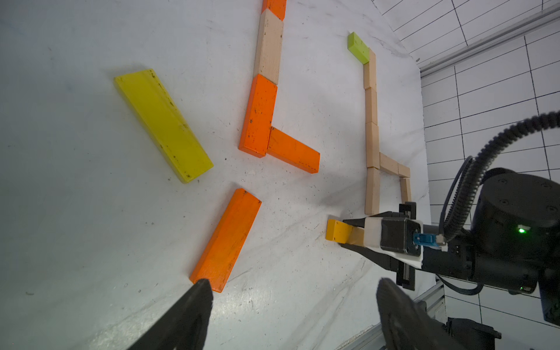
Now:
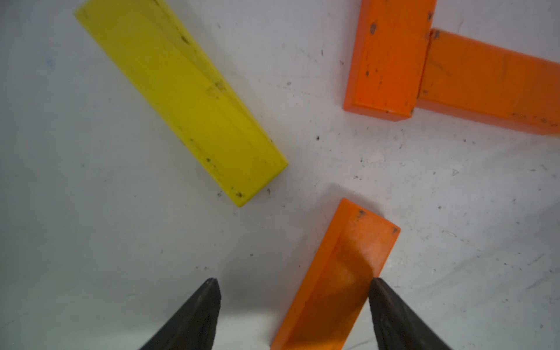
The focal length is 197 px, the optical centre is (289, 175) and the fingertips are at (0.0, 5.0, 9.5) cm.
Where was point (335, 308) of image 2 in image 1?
[232, 239]
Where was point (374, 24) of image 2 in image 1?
[251, 120]
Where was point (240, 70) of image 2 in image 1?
[191, 121]
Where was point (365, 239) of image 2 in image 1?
[246, 204]
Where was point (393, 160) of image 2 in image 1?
[259, 174]
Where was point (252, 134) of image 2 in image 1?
[198, 149]
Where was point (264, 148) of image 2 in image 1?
[203, 156]
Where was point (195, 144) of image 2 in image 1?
[168, 148]
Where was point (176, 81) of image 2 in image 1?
[164, 119]
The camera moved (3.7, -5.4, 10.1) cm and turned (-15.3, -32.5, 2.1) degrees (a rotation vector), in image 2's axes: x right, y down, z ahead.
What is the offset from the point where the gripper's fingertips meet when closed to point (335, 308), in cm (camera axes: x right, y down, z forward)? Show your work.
In image 1: (232, 239)
Lens distortion: small
Corrected for the turn = (232, 239) rotated by (15.3, 32.5, -2.1) degrees = (349, 183)
Disparity in y = 183 - 308 = -125 px
Pixels from centre = 183 - 175 = 8 px
Depth = (focal length * move down - pixels from centre * move ahead) / disparity = (197 * (-5.4) - 8 * 10.1) / (-125) = (-1063.8 - 80.8) / (-125) = -1144.6 / (-125) = 9.2 cm
Right of the camera ~ 2.1 cm
Down from the camera ~ 5.9 cm
From the fingertips = (right, down, depth) - fingertips = (2.1, 5.9, 9.2) - (0.0, 5.0, 9.5) = (2.1, 0.9, -0.3) cm
Would the fingertips close on that exact spot? maybe
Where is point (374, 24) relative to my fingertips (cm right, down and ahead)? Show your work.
In image 1: (251, 120)
Lens distortion: small
Corrected for the turn = (251, 120) rotated by (15.3, 32.5, -2.1) degrees = (367, 50)
Disparity in y = 50 - 24 = 26 px
Pixels from centre = 50 - 175 = -125 px
Depth = (focal length * move down - pixels from centre * move ahead) / disparity = (197 * (-5.4) - (-125) * 10.1) / 26 = (-1063.8 - (-1262.5)) / 26 = 198.7 / 26 = 7.6 cm
Right of the camera ~ 3.3 cm
Down from the camera ~ -5.4 cm
From the fingertips = (right, down, depth) - fingertips = (3.3, -5.4, 7.6) - (0.0, 5.0, 9.5) = (3.3, -10.4, -1.9) cm
Would the fingertips close on that exact spot? no
